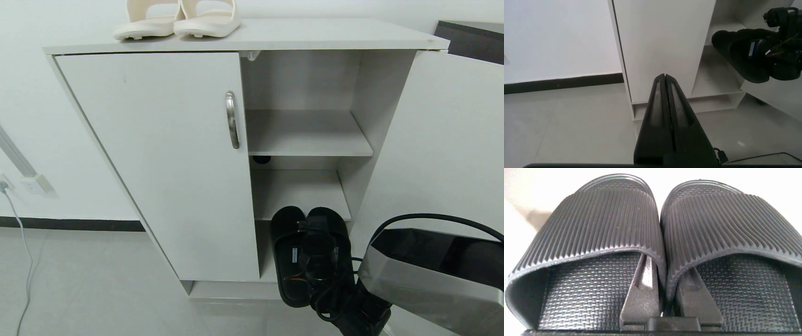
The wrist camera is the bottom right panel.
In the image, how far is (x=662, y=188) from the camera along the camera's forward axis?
0.24 m
